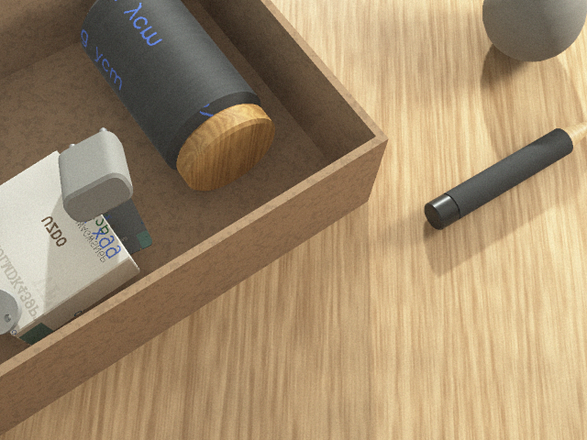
- relative depth pixel (67, 50) wrt the jar at (178, 89): 81mm
- dist the jar at (178, 89) to the box at (46, 252): 112mm
- extra depth of pixel (88, 0) over pixel (3, 247): 69mm
- the marker at (505, 174) range from camera: 485mm
- the marker at (505, 174) distance from pixel (88, 0): 278mm
- the box at (46, 252) depth (from camera): 428mm
- pixel (297, 203) range from camera: 417mm
- which nearer pixel (23, 318) or pixel (304, 170): Pixel (23, 318)
